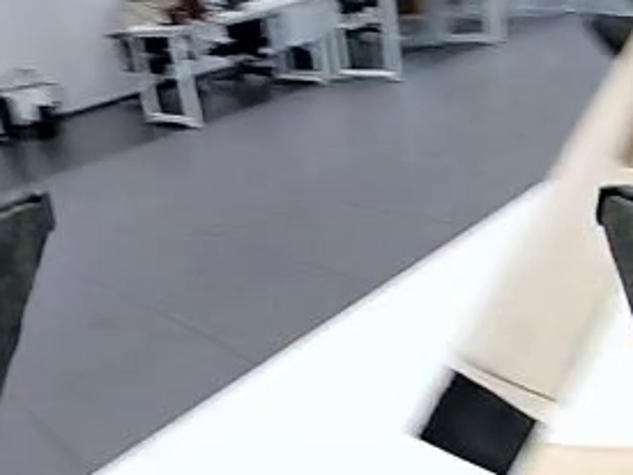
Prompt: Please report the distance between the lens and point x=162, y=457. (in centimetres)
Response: That's 56.0 centimetres.

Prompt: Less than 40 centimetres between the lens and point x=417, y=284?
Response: no

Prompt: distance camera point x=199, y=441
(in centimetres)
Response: 57.0 centimetres or so.

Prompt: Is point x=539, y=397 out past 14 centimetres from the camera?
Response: yes

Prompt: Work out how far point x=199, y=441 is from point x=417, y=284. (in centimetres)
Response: Looks like 28.6 centimetres.

